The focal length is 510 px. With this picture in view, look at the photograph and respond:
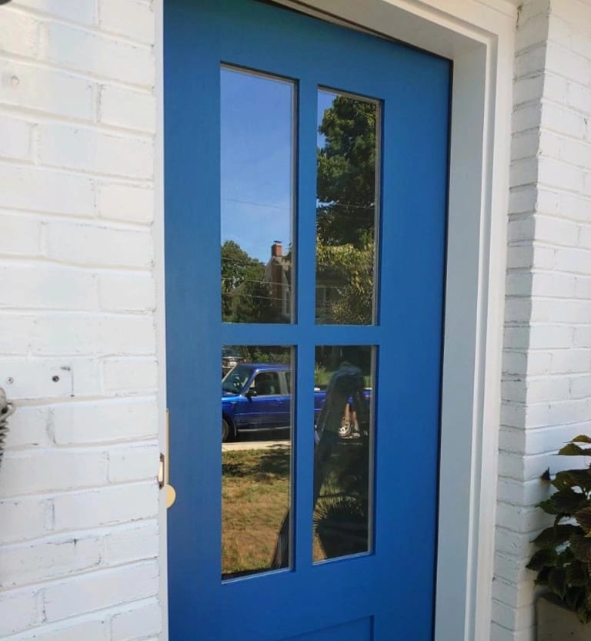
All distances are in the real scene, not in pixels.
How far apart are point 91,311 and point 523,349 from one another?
1179 mm

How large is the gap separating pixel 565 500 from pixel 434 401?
1.43 feet

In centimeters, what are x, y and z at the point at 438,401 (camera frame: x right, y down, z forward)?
(45, 25, 159)

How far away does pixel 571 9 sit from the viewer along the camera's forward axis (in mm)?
1495

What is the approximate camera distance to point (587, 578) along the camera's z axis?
4.40ft

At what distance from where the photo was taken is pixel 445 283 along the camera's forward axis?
5.18 feet

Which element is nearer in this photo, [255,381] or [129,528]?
[129,528]

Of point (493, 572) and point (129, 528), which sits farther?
point (493, 572)

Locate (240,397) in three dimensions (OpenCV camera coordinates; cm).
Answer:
(-14, 20, 131)

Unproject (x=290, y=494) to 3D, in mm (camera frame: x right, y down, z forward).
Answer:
(-14, 474, 1397)

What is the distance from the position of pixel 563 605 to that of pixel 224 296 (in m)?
1.32

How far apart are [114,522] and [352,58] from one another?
1.29 meters

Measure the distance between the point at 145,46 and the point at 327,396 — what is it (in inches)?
37.4

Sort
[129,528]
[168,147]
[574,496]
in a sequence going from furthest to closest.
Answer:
[574,496] → [168,147] → [129,528]

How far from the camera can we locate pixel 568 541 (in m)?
1.40

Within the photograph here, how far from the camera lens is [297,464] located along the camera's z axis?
1387 millimetres

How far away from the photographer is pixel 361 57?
4.67 ft

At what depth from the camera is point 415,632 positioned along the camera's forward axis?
1.59 meters

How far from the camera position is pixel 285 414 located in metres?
1.38

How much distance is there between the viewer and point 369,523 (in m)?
1.52

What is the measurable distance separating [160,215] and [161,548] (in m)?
0.69

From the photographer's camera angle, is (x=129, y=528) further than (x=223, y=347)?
No

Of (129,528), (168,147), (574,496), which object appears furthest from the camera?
(574,496)
